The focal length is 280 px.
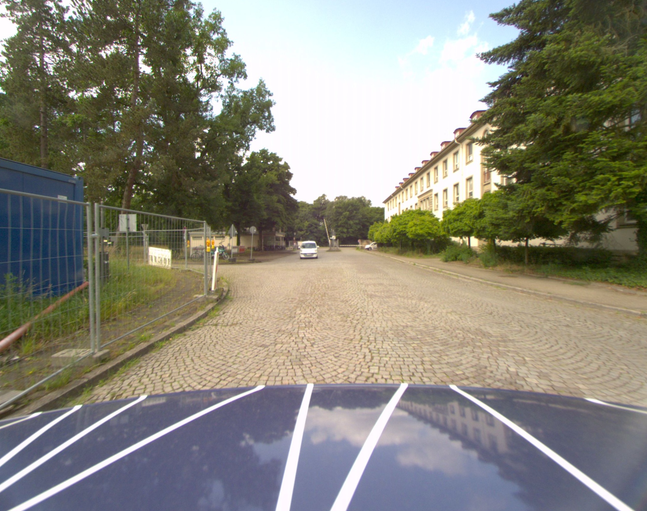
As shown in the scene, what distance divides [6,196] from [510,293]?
1348 centimetres

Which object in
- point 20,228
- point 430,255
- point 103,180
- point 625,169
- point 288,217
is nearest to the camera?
point 20,228

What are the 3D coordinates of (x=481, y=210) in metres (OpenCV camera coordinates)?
(7.90, -2.26, 14.31)

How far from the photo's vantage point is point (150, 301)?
6.97 metres

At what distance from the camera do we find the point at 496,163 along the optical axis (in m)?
10.9

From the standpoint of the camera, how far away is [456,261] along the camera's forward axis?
69.4 feet

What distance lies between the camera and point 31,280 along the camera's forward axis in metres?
5.41

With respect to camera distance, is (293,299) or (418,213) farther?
(418,213)

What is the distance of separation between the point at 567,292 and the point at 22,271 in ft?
47.7

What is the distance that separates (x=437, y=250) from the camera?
2880 cm

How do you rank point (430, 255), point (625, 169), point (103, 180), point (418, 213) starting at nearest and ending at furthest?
point (625, 169) < point (103, 180) < point (430, 255) < point (418, 213)

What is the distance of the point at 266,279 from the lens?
1243cm

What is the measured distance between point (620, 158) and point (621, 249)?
839cm

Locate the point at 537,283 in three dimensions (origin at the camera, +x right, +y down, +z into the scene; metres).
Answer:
(8.30, 1.07, 11.32)

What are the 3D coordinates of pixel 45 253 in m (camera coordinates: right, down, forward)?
(-5.97, -0.04, 5.67)

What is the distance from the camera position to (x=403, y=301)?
8146 mm

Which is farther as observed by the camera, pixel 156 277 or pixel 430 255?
pixel 430 255

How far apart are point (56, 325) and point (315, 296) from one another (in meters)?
5.91

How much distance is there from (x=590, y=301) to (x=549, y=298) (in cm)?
88

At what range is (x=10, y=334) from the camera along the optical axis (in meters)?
3.83

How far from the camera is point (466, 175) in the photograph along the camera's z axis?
2796cm

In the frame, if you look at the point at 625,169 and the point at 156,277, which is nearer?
the point at 625,169

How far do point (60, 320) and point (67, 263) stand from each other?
223 centimetres
